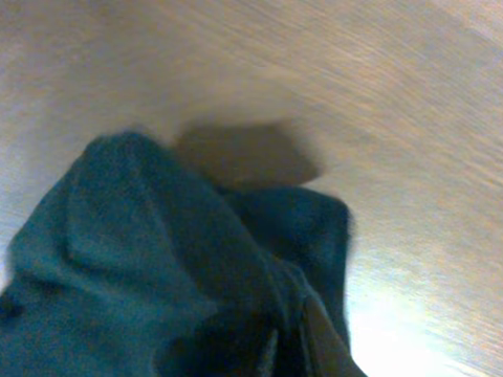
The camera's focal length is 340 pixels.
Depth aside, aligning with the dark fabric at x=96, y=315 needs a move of 105 mm to the left and 69 mm down.
